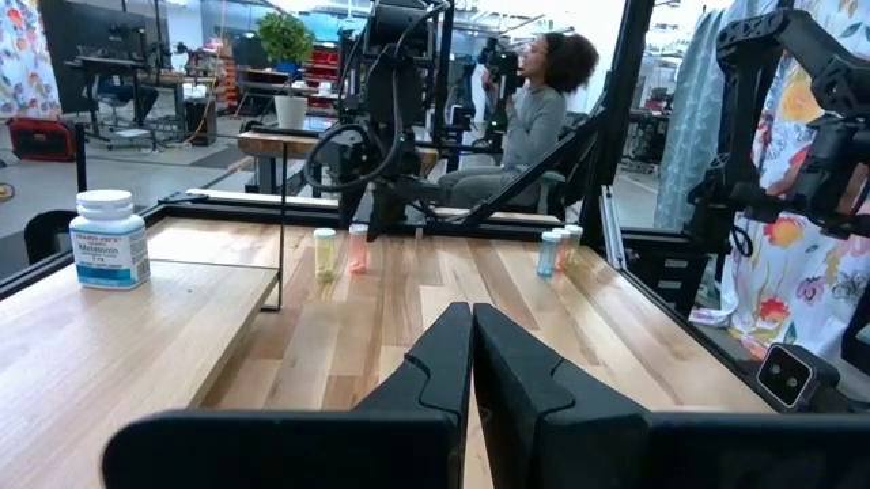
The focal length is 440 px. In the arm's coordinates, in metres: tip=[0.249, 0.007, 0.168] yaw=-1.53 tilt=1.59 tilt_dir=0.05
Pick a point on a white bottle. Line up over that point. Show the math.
White bottle: pixel (110, 238)
Spot straight below the gripper: below the picture
Gap right in the picture ≈ -0.291 m
Gap up in the picture ≈ 0.262 m
Picture right, in the arm's axes = (cos(yaw), sin(yaw)) = (cos(-1.53), sin(-1.53)) = (0.041, -0.999)
Picture up, in the arm's axes = (-sin(yaw), cos(yaw)) = (0.999, 0.041)
Move = gap right × picture right + gap up × picture up = -0.291 × (0.041, -0.999) + 0.262 × (0.999, 0.041) = (0.250, 0.301) m
New position = tip + move = (0.249, 0.007) + (0.250, 0.301) = (0.499, 0.308) m
Length of the move = √(0.250² + 0.301²) = 0.391 m
Lined up before moving (within 0.02 m)? 0.391 ≥ 0.02, so no
